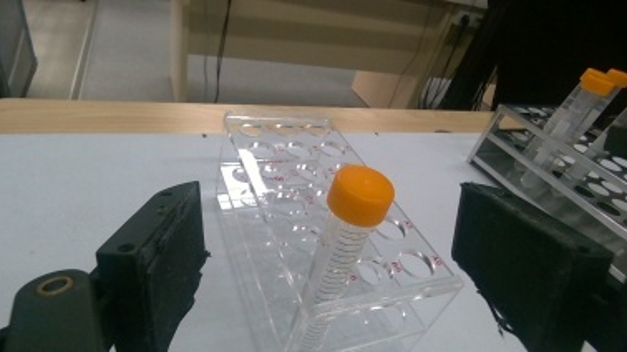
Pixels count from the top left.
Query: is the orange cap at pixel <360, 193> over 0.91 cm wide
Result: yes
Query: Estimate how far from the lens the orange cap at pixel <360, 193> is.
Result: 11.5 cm
